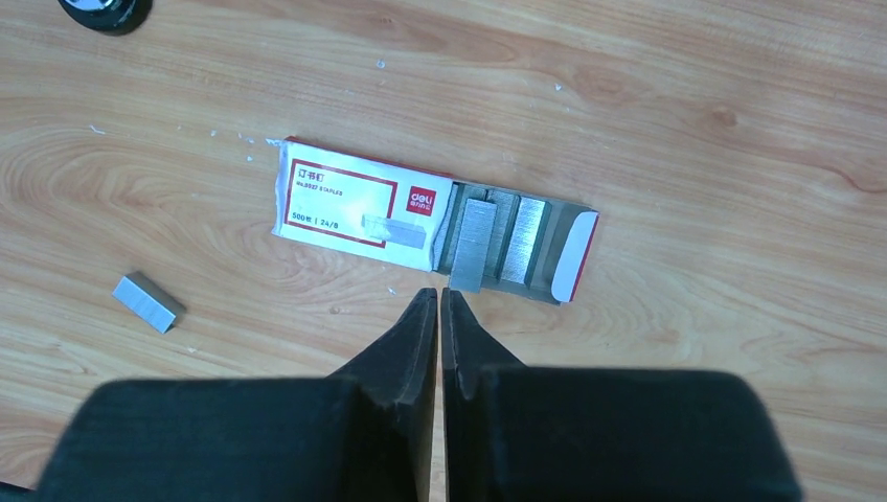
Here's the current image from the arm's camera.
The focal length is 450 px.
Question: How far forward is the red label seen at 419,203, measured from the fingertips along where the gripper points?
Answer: Approx. 0.043 m.

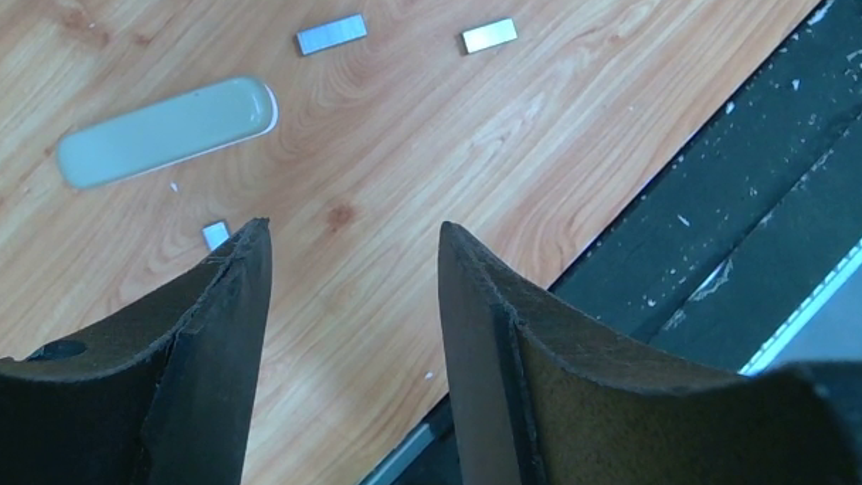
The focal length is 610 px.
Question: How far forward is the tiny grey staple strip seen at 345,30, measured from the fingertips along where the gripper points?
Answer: Approx. 0.181 m.

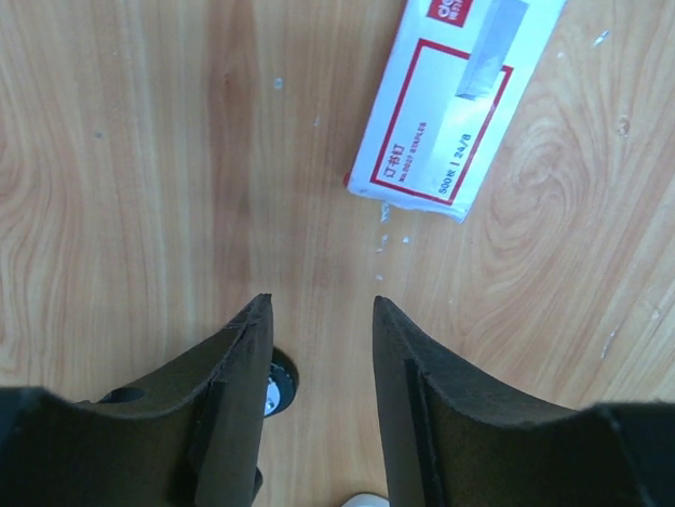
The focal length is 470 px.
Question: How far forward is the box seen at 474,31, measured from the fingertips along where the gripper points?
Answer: Approx. 0.040 m.

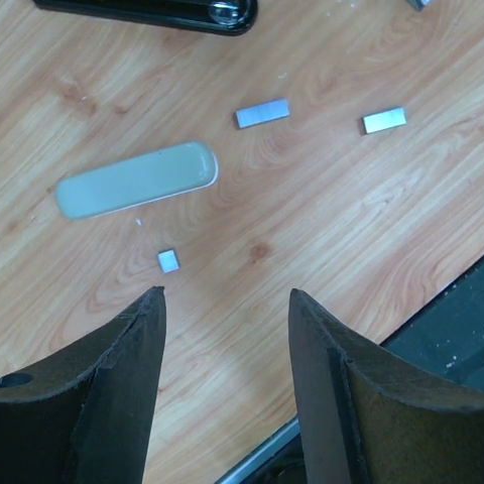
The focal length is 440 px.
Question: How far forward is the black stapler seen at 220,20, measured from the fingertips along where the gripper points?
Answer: Approx. 0.222 m.

